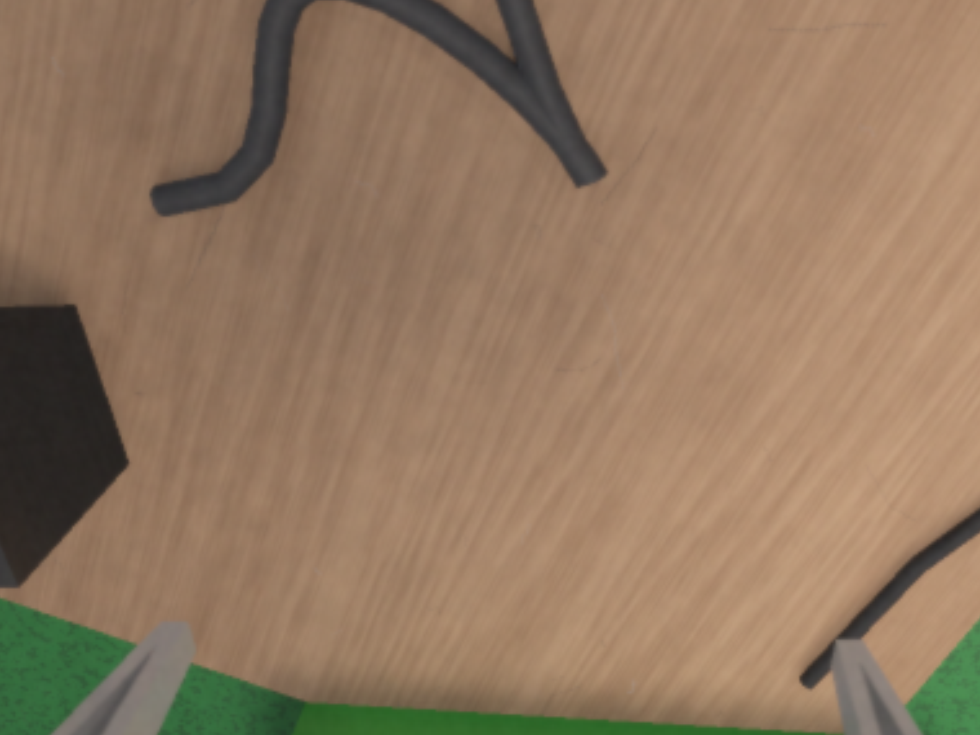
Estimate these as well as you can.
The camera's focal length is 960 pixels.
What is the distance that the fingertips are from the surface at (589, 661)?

11.3 cm

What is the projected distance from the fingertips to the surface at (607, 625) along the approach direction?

7.6 cm

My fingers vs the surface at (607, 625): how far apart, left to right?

right by 0.8 cm

